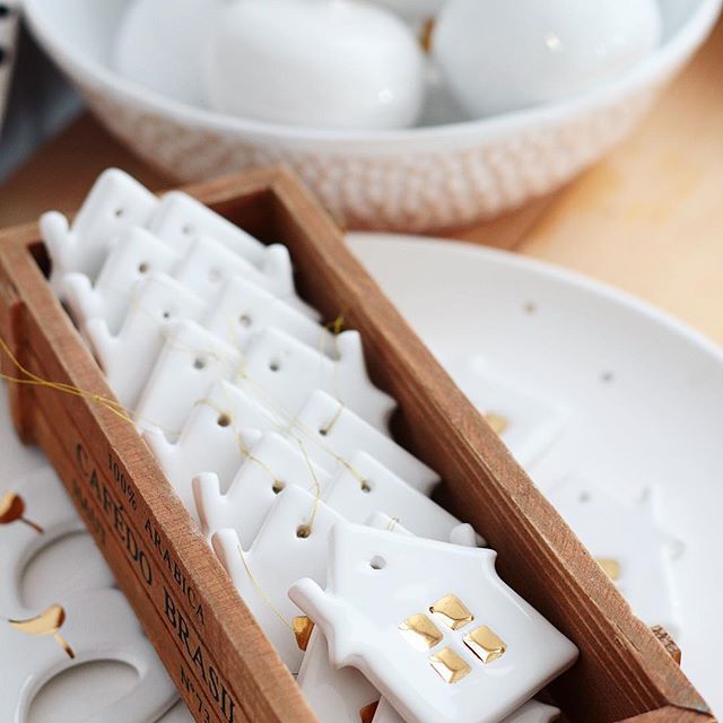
Work out how far the gold painted accent at (46, 626) is from the camera's viewpoint.
(A) 21.9 centimetres
(B) 5.6 centimetres
(C) 11.0 centimetres
(D) 43.5 centimetres
(D) 43.5 centimetres
So which is further, pixel (557, 164) or pixel (591, 519)?
(A) pixel (591, 519)
(B) pixel (557, 164)
(B) pixel (557, 164)
Taking depth into account, what's the distance between the gold painted accent at (46, 626) and the white ceramic ornament at (432, 627)?
(A) 23.0 centimetres
(B) 10.7 centimetres
(B) 10.7 centimetres
distance camera the white ceramic ornament at (432, 627)
(A) 17.7 centimetres
(B) 38.0 centimetres
(C) 3.9 centimetres
(D) 8.3 centimetres
(B) 38.0 centimetres
Need depth of the gold square window detail at (452, 612) from the camera.
(A) 38.4 centimetres
(B) 18.0 centimetres
(A) 38.4 centimetres
